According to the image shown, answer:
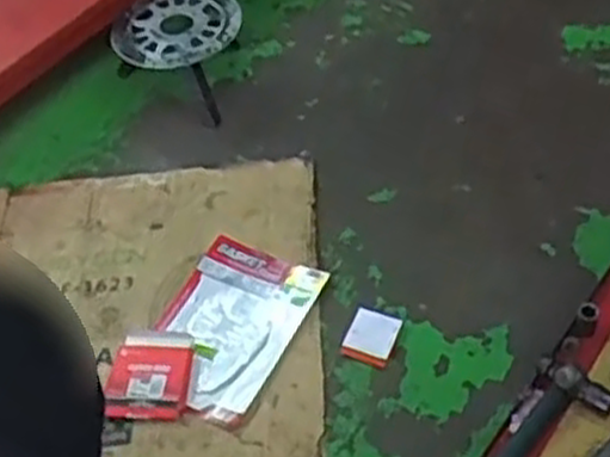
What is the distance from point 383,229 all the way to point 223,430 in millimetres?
387

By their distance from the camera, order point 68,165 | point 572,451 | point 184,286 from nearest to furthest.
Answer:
point 572,451
point 184,286
point 68,165

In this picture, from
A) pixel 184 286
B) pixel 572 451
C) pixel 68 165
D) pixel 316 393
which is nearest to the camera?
pixel 572 451

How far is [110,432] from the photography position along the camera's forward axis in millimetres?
1296

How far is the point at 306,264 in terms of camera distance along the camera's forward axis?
1.43 metres

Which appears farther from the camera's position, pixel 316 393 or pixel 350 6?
pixel 350 6

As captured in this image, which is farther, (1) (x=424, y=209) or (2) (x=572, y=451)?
(1) (x=424, y=209)

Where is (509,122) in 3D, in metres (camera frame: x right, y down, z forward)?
(0.356, -0.185, 1.625)

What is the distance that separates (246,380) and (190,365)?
80mm

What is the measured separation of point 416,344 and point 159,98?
65.9 centimetres

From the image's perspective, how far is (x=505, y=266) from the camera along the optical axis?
1388 mm

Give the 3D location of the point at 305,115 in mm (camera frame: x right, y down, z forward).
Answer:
(0, -192, 1609)

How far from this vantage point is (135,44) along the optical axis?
159.8cm

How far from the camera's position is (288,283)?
4.626 feet

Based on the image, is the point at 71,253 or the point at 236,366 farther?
the point at 71,253

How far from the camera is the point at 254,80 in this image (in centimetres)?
169.5

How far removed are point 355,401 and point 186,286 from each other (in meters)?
0.33

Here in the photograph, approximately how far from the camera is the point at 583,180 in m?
1.57

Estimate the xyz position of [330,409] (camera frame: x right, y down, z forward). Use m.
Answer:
(0.034, 0.241, 1.264)

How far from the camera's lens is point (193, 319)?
1.38m

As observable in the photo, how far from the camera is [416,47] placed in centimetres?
169.4

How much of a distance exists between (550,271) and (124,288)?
0.63 m

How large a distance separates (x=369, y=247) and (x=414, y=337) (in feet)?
0.56
